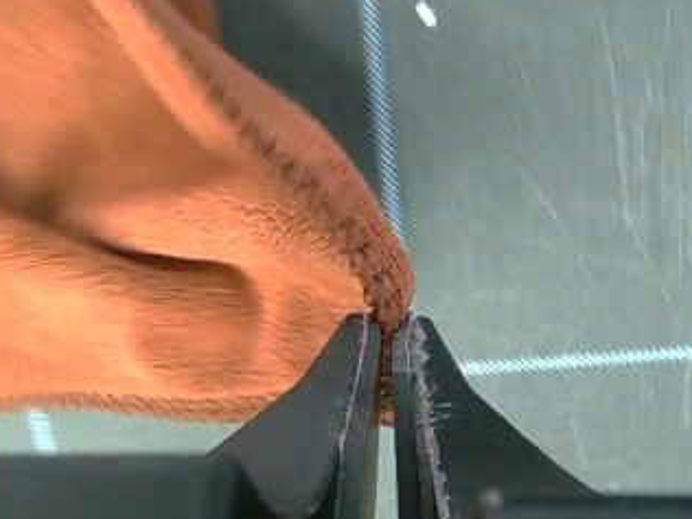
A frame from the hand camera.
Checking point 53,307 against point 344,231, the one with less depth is point 344,231.
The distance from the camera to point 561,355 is 21.6 centimetres.
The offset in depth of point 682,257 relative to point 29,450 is -4.3 centimetres.
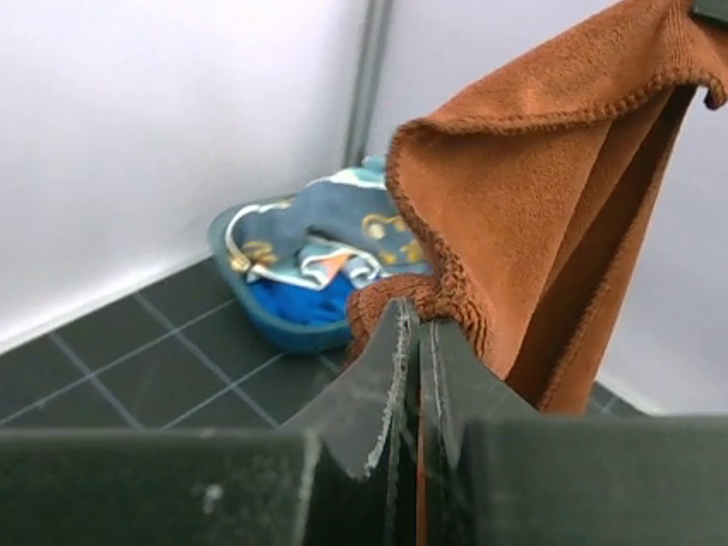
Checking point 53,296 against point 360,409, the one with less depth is point 360,409.
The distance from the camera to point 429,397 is 9.2 centimetres.
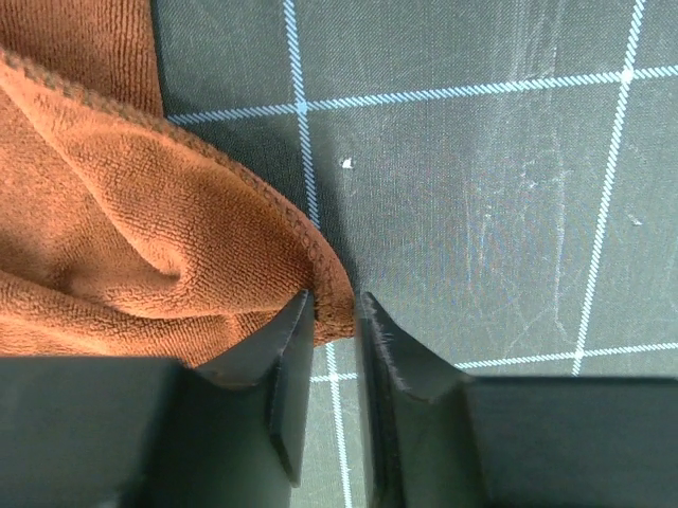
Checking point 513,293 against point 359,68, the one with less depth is point 359,68.
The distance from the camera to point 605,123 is 13.6 centimetres.
